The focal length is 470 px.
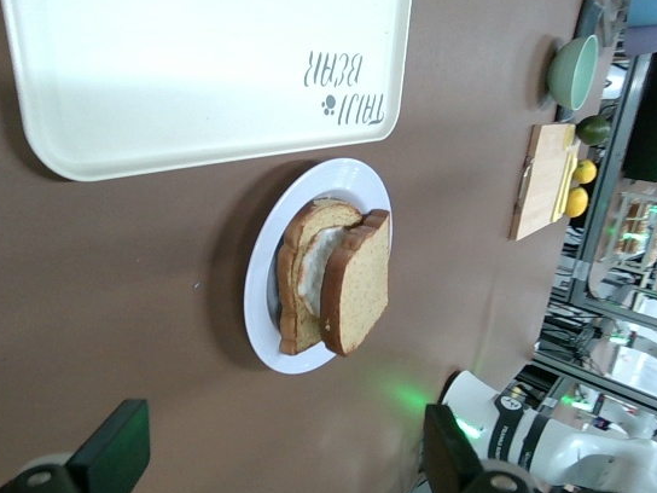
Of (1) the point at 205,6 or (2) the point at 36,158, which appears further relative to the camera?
(1) the point at 205,6

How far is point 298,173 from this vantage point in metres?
0.44

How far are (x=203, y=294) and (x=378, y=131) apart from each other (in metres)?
0.27

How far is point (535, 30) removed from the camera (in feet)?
2.60

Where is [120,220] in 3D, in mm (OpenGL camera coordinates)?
(-143, 18, -317)

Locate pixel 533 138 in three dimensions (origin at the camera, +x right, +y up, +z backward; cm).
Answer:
(39.8, 21.0, -91.8)

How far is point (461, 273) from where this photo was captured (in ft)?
2.71

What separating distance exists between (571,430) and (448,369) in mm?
230

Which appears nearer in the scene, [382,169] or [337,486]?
[382,169]

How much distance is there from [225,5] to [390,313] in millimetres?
451

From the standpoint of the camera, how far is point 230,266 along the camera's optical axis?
0.41m

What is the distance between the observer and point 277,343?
0.43m

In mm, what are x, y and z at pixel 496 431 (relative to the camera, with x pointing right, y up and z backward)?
(304, -335, -845)

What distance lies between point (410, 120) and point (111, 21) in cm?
36.8

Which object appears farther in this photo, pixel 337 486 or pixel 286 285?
pixel 337 486

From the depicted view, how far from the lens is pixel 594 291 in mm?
1952

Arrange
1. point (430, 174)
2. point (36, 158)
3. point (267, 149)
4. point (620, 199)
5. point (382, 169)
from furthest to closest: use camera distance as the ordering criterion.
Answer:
point (620, 199) > point (430, 174) > point (382, 169) > point (267, 149) > point (36, 158)

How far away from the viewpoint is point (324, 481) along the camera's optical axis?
641mm

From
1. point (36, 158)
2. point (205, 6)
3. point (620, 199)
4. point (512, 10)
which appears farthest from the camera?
point (620, 199)

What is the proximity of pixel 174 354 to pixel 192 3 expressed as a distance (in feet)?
0.87

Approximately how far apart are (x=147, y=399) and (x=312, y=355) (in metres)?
0.17

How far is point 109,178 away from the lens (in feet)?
0.96

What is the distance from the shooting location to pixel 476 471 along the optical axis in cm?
11.4
